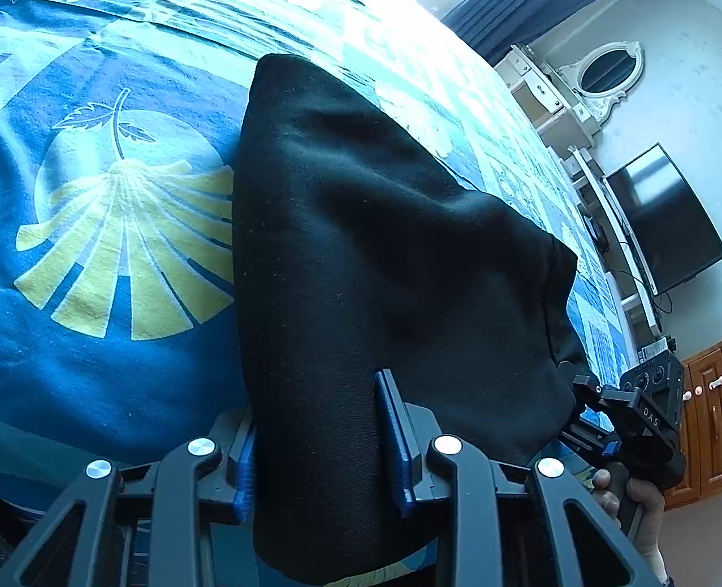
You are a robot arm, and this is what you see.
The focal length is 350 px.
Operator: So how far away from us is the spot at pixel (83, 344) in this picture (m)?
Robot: ~0.094m.
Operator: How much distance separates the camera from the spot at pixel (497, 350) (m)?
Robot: ~0.203m.
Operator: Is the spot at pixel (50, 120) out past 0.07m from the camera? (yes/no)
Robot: Yes.
